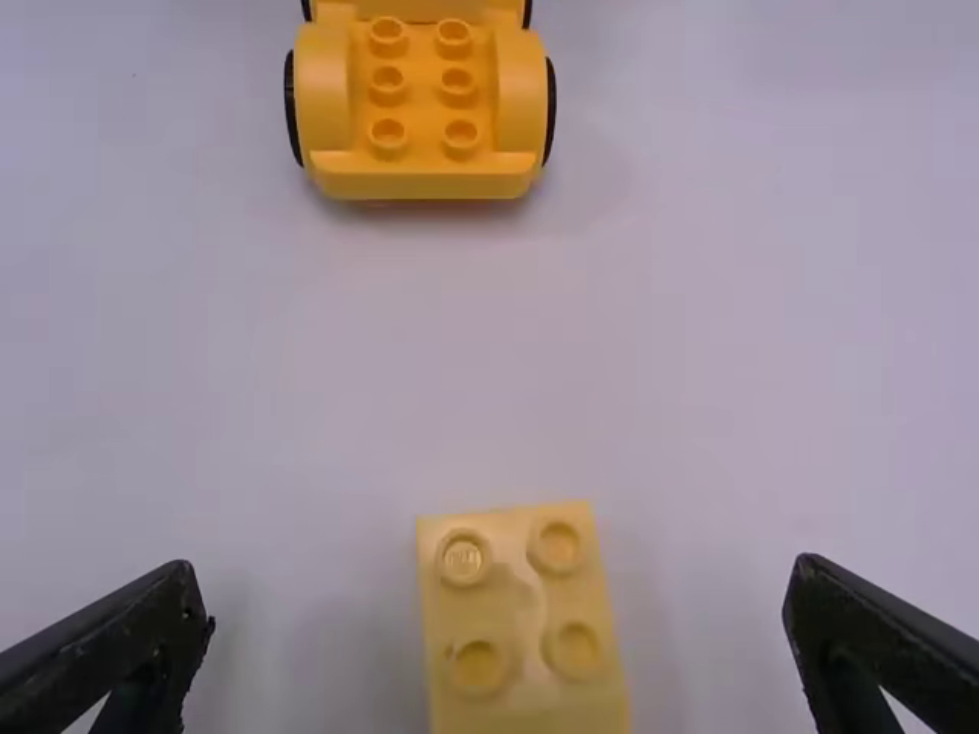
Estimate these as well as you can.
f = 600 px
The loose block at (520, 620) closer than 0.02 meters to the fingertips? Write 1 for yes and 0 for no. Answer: 1
